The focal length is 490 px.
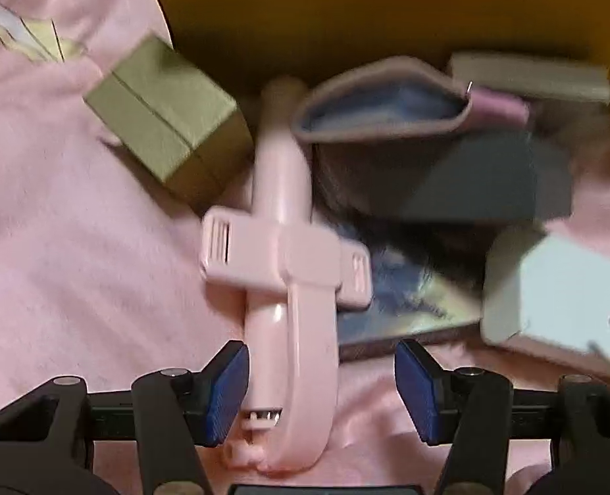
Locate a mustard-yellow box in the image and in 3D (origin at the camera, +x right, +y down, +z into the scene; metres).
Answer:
[453,13], at (0.061, -0.097, 0.180)

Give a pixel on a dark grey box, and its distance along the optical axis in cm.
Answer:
[480, 184], 18.7 cm

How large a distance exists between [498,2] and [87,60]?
0.210 metres

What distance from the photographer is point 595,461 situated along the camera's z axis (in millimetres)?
60

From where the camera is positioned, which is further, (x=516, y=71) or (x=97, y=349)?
(x=516, y=71)

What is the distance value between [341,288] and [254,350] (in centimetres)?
4.1

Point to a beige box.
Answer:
[532, 75]

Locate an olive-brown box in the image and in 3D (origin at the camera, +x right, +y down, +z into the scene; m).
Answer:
(172, 118), at (-0.052, -0.050, 0.180)

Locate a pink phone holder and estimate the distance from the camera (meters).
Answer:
(286,255), 0.175 meters

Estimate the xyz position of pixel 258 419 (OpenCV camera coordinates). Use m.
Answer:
(-0.016, 0.059, 0.162)

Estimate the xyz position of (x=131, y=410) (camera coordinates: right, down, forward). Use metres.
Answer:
(-0.036, 0.034, 0.093)

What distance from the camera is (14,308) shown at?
0.142 metres

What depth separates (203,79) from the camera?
18.4 centimetres

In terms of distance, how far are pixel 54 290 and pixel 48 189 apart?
0.045 m

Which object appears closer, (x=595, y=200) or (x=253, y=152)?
(x=253, y=152)

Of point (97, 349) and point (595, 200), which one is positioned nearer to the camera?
point (97, 349)

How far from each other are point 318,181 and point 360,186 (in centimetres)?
2.5

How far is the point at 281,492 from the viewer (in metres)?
0.063

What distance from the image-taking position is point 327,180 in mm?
231

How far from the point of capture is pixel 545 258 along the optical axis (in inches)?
7.98

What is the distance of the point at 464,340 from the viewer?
0.213 m

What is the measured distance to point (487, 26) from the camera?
0.187 metres

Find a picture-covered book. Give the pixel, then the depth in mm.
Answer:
(408, 294), 204 mm
